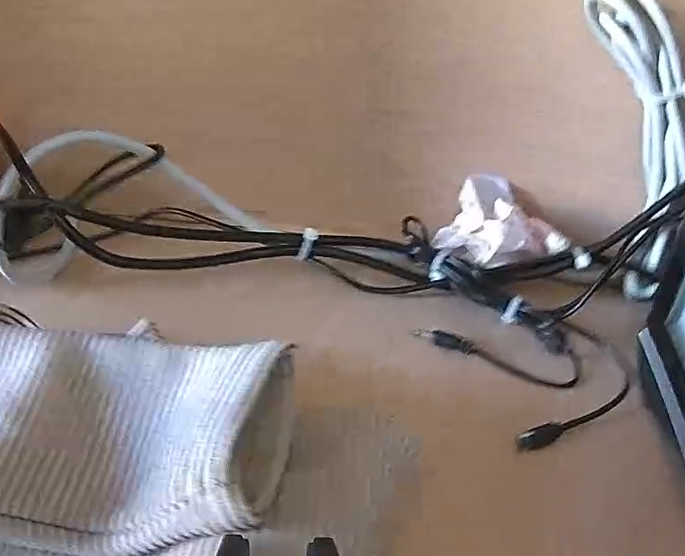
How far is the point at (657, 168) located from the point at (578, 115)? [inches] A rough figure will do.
2 inches.
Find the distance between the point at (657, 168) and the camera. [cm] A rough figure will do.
35 centimeters.
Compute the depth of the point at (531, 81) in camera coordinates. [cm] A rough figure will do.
36 centimeters.
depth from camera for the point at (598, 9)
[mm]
323 millimeters.
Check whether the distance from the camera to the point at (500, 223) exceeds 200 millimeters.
Yep.
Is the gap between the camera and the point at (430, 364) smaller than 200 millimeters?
Nope.
